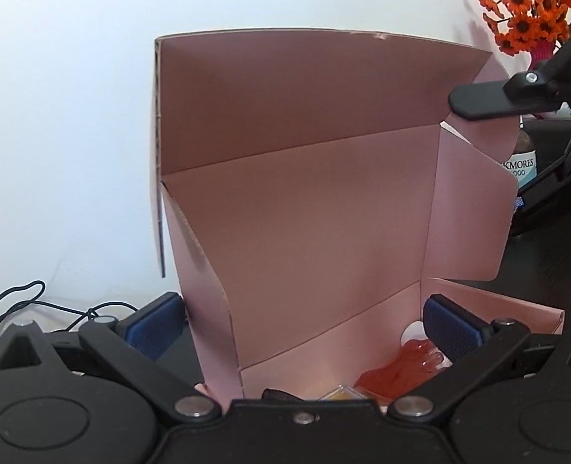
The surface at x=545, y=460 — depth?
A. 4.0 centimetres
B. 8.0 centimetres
A.
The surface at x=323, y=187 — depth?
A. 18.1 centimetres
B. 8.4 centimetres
A.
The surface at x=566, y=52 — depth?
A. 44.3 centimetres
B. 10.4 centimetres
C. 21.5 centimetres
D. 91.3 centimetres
B.
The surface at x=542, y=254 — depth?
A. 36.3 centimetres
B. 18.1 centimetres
A.
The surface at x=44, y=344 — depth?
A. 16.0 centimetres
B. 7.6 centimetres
B.
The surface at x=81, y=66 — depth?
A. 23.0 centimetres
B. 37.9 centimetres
B.
